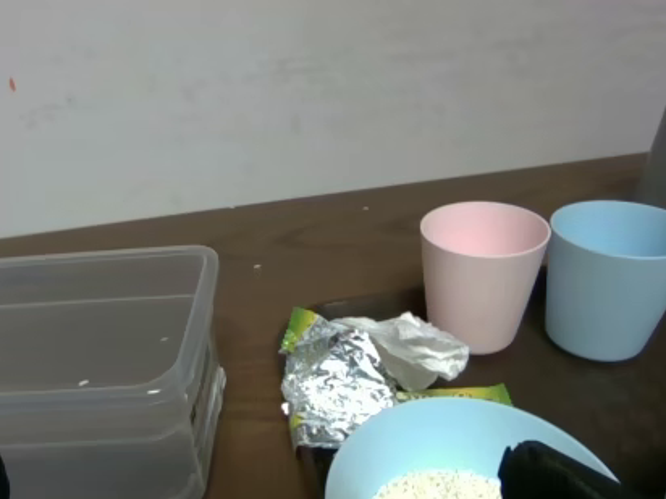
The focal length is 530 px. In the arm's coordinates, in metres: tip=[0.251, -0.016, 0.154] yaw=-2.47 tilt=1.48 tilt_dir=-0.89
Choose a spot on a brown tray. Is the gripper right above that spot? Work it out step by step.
Brown tray: pixel (642, 406)
Going straight down, the gripper lands: below the image
Offset right in the image: about 0.211 m
Offset up in the image: about 0.158 m
Image right, in the arm's axes = (cos(yaw), sin(yaw)) = (cos(-2.47), sin(-2.47)) = (-0.783, -0.622)
Image up, in the arm's axes = (-sin(yaw), cos(yaw)) = (0.622, -0.783)
Move = offset right * image right + offset up * image up = 0.211 * (-0.783, -0.622) + 0.158 * (0.622, -0.783) = (-0.067, -0.255) m
Goal = tip + move = (0.251, -0.016) + (-0.067, -0.255) = (0.184, -0.271) m
Length of the move = sqrt((-0.067)^2 + (-0.255)^2) = 0.264 m
Lined up (within 0.02 m)? 0.264 >= 0.02, so no
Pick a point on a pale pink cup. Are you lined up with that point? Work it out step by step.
Pale pink cup: pixel (484, 238)
Going straight down, the gripper lands: below the image
Offset right in the image: about 0.148 m
Offset up in the image: about 0.258 m
Image right, in the arm's axes = (cos(yaw), sin(yaw)) = (cos(-2.47), sin(-2.47)) = (-0.783, -0.622)
Image up, in the arm's axes = (-sin(yaw), cos(yaw)) = (0.622, -0.783)
Move = offset right * image right + offset up * image up = 0.148 * (-0.783, -0.622) + 0.258 * (0.622, -0.783) = (0.045, -0.294) m
Goal = tip + move = (0.251, -0.016) + (0.045, -0.294) = (0.296, -0.310) m
Length of the move = sqrt(0.045^2 + (-0.294)^2) = 0.297 m
Lined up (within 0.02 m)? 0.297 >= 0.02, so no
